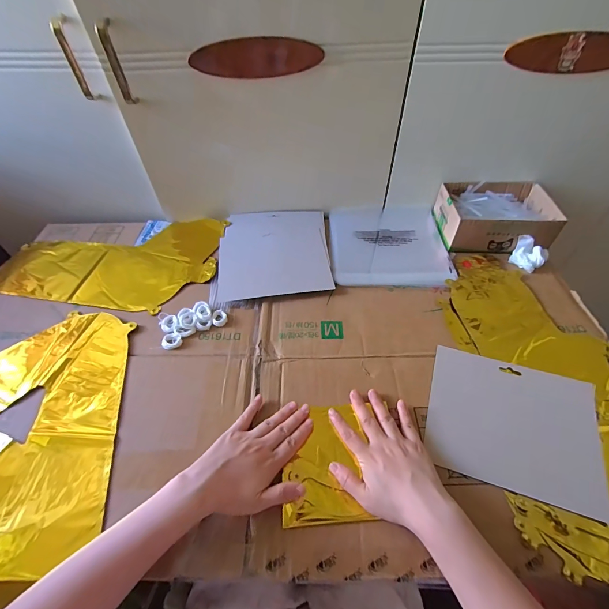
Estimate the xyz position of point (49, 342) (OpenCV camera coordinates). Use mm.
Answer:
(-383, 57, 495)

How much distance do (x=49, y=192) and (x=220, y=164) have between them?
74.9 cm

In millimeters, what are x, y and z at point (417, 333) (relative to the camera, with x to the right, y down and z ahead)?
(172, 44, 501)

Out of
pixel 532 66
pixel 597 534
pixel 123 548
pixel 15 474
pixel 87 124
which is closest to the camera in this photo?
pixel 123 548

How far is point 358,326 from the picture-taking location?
1.678ft

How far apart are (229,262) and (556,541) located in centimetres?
56.4

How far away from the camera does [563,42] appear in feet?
1.554

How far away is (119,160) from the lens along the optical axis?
116.4cm

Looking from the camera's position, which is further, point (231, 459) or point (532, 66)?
point (532, 66)

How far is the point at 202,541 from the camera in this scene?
34.5cm

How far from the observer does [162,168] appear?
627mm

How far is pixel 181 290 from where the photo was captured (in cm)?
56.3

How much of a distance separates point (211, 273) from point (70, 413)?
28.9 centimetres

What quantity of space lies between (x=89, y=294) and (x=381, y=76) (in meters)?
0.650

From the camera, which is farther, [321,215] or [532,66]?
[321,215]

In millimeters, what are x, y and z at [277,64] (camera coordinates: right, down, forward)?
(-40, -354, 485)

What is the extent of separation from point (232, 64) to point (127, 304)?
1.337ft

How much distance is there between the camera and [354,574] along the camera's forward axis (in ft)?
1.078

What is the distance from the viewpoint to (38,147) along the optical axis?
0.983 metres

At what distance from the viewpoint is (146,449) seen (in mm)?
400

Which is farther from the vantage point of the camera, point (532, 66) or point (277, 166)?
point (277, 166)

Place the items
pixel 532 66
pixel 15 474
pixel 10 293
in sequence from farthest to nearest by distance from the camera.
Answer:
1. pixel 10 293
2. pixel 532 66
3. pixel 15 474
